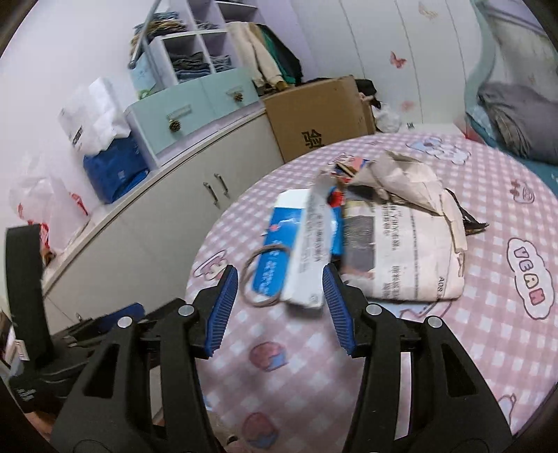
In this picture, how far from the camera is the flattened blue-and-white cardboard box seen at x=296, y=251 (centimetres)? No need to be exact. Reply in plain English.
The flattened blue-and-white cardboard box seen at x=296, y=251 lies at roughly 16 cm from the camera.
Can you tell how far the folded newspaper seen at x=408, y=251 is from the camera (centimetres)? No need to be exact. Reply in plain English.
Measured from the camera, the folded newspaper seen at x=408, y=251 is 15 cm away.
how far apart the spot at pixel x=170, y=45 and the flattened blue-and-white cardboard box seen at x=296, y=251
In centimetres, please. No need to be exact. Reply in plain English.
Going straight from the spot at pixel x=170, y=45 to the flattened blue-and-white cardboard box seen at x=296, y=251 covers 117 cm.
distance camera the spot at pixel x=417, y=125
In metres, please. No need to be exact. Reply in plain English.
The distance from the camera to the spot at pixel x=417, y=125 is 1.24 m.
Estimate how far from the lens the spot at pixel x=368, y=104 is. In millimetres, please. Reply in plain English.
The range from the camera to the spot at pixel x=368, y=104 is 1170 mm.
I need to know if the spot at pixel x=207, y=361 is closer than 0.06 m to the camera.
No.
